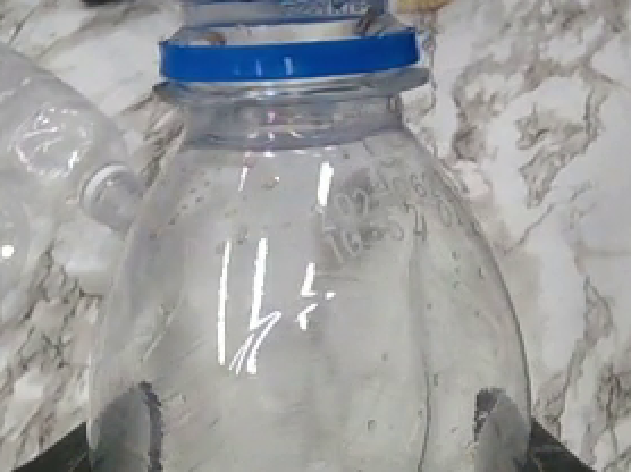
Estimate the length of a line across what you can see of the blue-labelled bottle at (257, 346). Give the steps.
Real size ≈ 5.3 cm
Edge pixels: (101, 346), (520, 346)
Apparent size = 520 − 101 = 419 px
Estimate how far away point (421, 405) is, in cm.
10.0
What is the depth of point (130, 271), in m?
0.11
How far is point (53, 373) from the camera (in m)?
0.41
